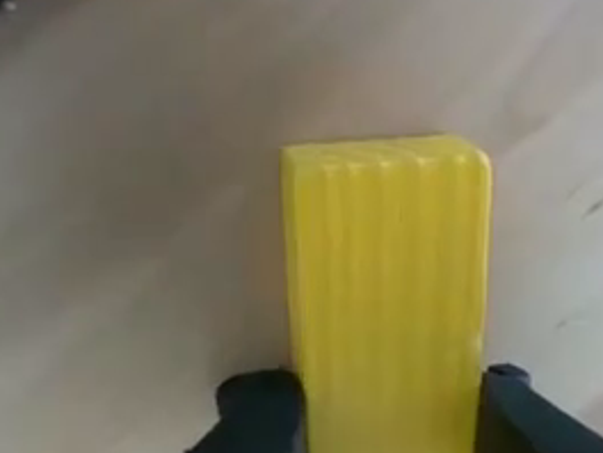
1. How much is the distance from the spot at pixel (453, 120) to the yellow block at pixel (382, 371)? Give it in metres. A rough figure will do. Answer in JSON.
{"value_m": 0.03}
2. In the actual world, the spot at pixel (569, 406) is how far from the spot at pixel (99, 40)? Give it in metres. A rough figure will do. Answer in JSON.
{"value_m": 0.09}
3. What is the distance between the camera and the yellow block at pixel (382, 371)? Give it in metres. A rough figure will do. Answer in JSON.
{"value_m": 0.09}
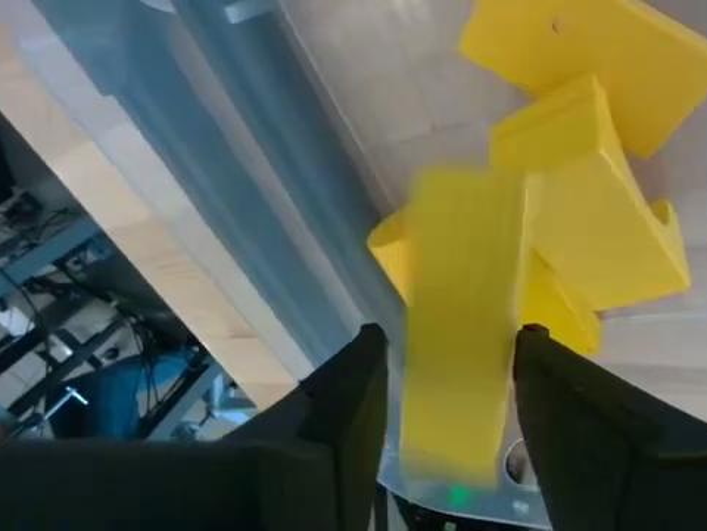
4. How much is the distance from the yellow block at pixel (460, 326) to the spot at pixel (573, 379)? Give it in metres. A rough figure will do. Answer in JSON.
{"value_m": 0.03}
5. In the actual world, the spot at pixel (364, 415) is how far from the spot at pixel (25, 362)? Give it in metres. A rough figure will do. Answer in JSON.
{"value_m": 2.63}
6. What is the distance between the camera and the yellow block at pixel (460, 326)? Give it in metres. A rough figure will do. Answer in JSON.
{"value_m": 0.10}
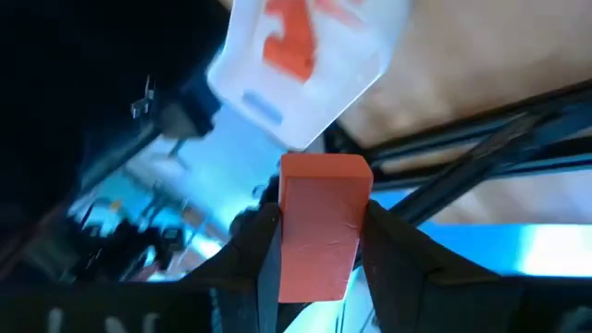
7. How much is the distance from the red block at pixel (323, 218) to the spot at pixel (274, 77)? Give it in metres. A rough figure will do. Answer in JSON.
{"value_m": 0.29}
8. In the actual world, the spot at pixel (303, 72) is how far from the spot at pixel (563, 152)? Give it in metres. A rough figure will do. Answer in JSON.
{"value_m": 0.25}
9. What is the distance between the camera and the red block at pixel (323, 218)? Give it in metres. A rough figure will do. Answer in JSON.
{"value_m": 0.10}
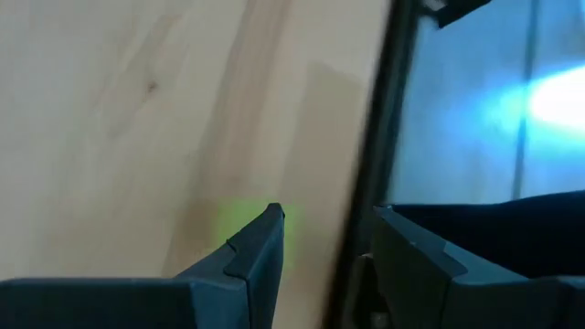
10. How much is the distance from the spot at pixel (393, 48) to the black rail at pixel (374, 137)? Give it in metres. A rough figure will do. Answer in JSON.
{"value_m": 0.07}
11. In the actual world, the spot at pixel (67, 283) is how far from the spot at pixel (345, 106)? Give it in metres. A rough figure will do. Answer in JSON.
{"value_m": 0.18}
12. What is the distance between the camera and the spot at pixel (198, 53)? Give it in metres. A rough figure will do. Answer in JSON.
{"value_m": 0.15}
